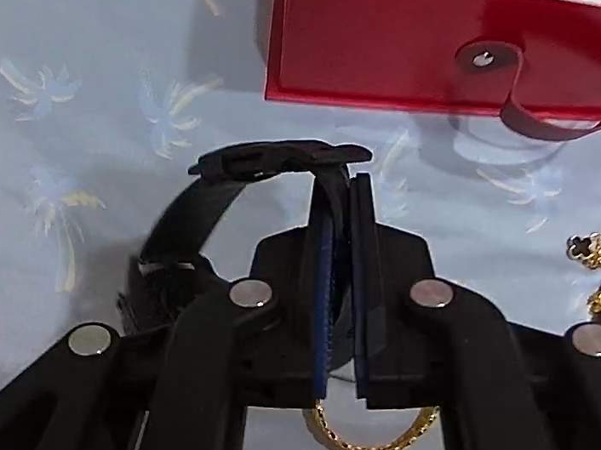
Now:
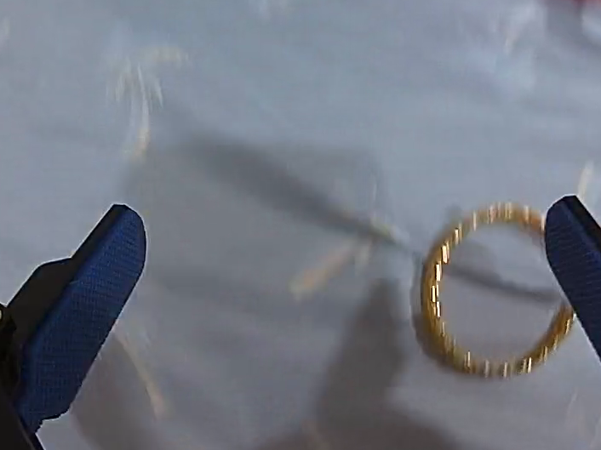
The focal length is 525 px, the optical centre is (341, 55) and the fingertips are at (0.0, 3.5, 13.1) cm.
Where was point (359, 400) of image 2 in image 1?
out of view
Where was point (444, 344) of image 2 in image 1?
[330, 436]
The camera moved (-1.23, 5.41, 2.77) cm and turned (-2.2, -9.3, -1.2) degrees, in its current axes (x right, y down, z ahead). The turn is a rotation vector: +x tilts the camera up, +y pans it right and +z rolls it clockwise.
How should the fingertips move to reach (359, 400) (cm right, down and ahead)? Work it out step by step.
Match in image 1: out of view, so can't triangulate
Depth by eye ≈ 14.1 cm
Right of the camera ≈ 0.6 cm
Down from the camera ≈ 11.0 cm
Offset = (right, down, depth) - fingertips = (0.6, 11.0, 14.1) - (0.0, 3.5, 13.1) = (0.6, 7.5, 1.0) cm
Between the fingers? no
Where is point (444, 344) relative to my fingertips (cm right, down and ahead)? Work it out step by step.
Match in image 1: (330, 436)
Lens distortion: too large to triangulate
Depth by eye ≈ 15.1 cm
Right of the camera ≈ 3.4 cm
Down from the camera ≈ 9.5 cm
Offset = (right, down, depth) - fingertips = (3.4, 9.5, 15.1) - (0.0, 3.5, 13.1) = (3.4, 6.0, 2.0) cm
Between the fingers? no
